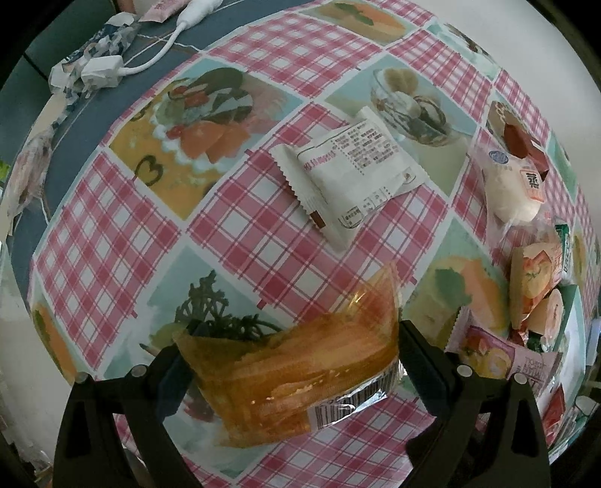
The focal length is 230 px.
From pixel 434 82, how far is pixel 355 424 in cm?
30.1

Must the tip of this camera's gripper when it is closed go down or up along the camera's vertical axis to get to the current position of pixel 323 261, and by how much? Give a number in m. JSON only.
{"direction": "up", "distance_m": 0.033}

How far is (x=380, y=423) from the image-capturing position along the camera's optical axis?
118mm

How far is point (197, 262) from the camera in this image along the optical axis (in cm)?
12.1

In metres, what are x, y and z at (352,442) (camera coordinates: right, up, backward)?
(0.036, -0.124, -0.116)

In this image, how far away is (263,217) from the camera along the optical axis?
0.126 meters

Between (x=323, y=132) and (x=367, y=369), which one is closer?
(x=367, y=369)

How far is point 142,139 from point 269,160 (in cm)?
10.4

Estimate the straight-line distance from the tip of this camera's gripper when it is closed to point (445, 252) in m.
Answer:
0.105

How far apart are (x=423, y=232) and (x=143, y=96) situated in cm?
25.0

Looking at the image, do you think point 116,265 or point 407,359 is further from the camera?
point 116,265

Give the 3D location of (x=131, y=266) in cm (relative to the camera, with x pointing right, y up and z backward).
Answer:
(-10.6, -0.5, -11.7)

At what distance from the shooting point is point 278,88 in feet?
0.447

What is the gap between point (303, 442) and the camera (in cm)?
11.3

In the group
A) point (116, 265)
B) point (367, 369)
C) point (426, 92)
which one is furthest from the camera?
point (426, 92)

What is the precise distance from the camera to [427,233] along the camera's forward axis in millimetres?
132

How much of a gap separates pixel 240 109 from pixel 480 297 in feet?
0.721

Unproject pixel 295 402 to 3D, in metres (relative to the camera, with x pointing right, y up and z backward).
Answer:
(-0.001, -0.059, -0.080)

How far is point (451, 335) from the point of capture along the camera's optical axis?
125 mm

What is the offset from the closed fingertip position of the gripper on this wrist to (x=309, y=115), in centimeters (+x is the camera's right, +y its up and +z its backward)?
(0.7, 13.1, -0.5)

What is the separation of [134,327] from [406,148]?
219 millimetres

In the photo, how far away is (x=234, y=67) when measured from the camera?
0.137m

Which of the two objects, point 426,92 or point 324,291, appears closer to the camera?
point 324,291

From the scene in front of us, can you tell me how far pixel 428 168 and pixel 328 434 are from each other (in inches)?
7.57

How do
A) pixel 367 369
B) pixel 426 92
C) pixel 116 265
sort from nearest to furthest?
1. pixel 367 369
2. pixel 116 265
3. pixel 426 92

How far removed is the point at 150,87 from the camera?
13.1 cm

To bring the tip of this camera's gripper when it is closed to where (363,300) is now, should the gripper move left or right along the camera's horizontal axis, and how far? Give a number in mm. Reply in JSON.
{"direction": "right", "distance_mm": 35}
